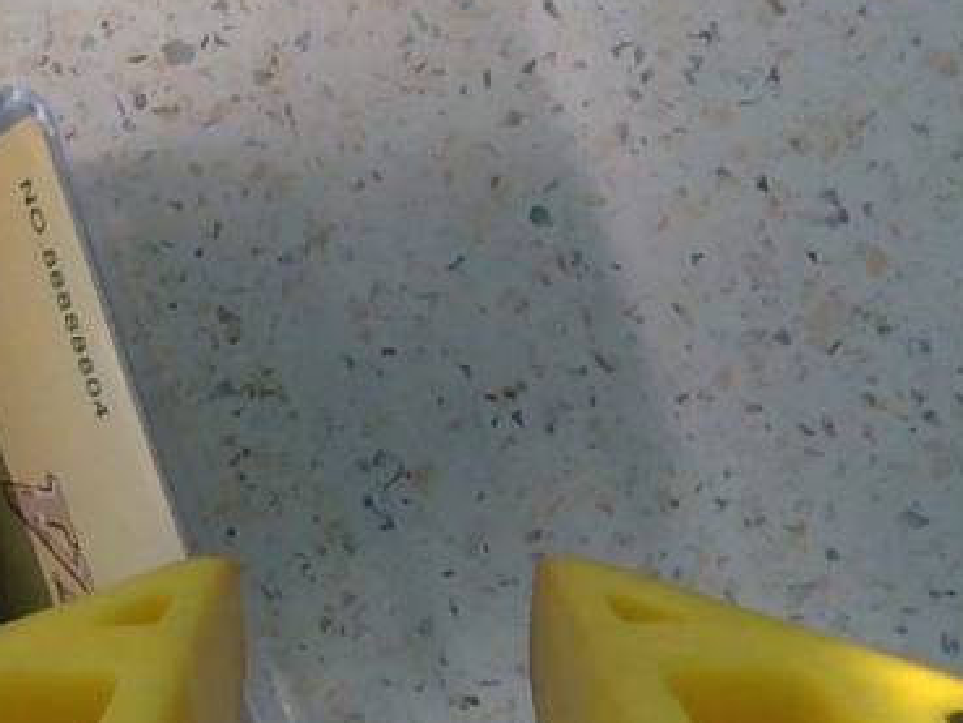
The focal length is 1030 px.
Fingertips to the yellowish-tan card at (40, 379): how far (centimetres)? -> 4.4cm.
